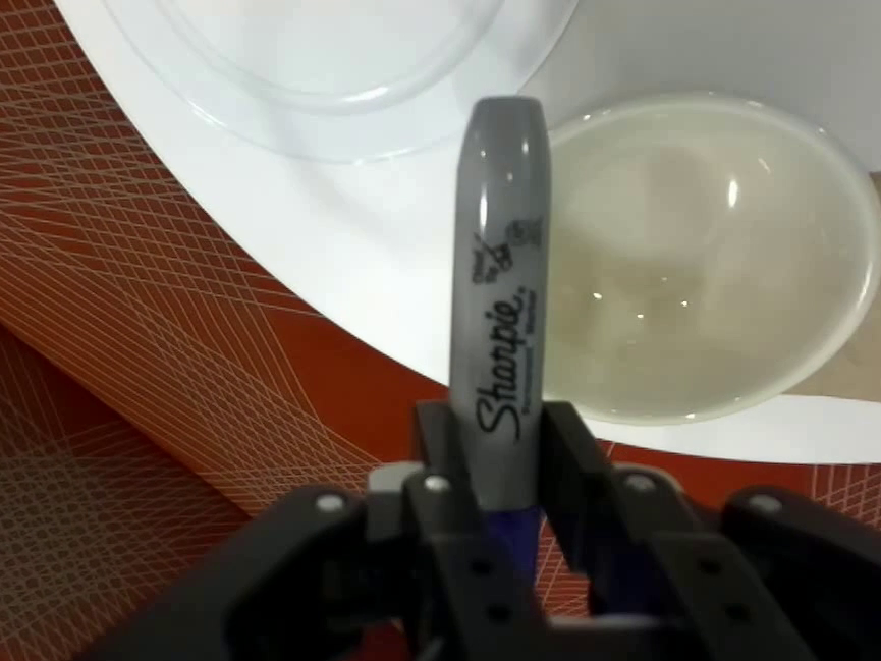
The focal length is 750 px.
To grasp the marker, the gripper must open about 0.8 inches.
The longest measurement of the marker is around 3.4 inches.
The scene depth at the bowl is 11.2 inches.
Between the marker at (497, 223) and the bowl at (717, 265), the distance is 6.8 inches.
